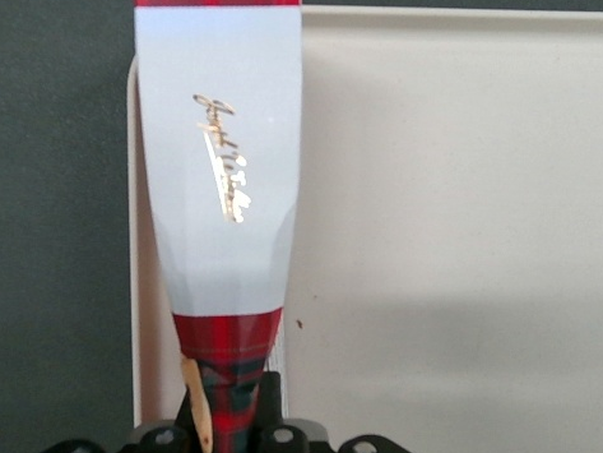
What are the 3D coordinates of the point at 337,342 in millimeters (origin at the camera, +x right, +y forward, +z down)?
(15, 214, 50)

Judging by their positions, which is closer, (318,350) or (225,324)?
(225,324)

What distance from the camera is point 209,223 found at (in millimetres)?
110

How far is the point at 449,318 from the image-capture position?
22.2 centimetres

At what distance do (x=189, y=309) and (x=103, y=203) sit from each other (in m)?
0.104

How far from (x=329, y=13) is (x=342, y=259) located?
10.3 centimetres

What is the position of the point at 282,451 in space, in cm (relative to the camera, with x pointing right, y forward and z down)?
(-0.4, 10.8, 5.0)

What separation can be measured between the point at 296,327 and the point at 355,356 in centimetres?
2.9

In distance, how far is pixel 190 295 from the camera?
0.111 meters

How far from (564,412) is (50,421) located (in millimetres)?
226

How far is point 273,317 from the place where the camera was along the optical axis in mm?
117

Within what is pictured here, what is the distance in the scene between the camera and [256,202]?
111mm

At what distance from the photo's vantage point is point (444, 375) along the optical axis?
22.2 centimetres

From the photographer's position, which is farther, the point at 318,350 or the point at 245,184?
the point at 318,350

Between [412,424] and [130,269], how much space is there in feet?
0.457

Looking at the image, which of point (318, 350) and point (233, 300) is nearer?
point (233, 300)

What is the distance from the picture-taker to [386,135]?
0.216 metres

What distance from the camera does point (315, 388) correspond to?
21.3 cm

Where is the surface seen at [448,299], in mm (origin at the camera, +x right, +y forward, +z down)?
(64, 222, 32)

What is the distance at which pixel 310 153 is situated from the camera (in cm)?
21.0

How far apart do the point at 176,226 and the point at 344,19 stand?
14.0 cm
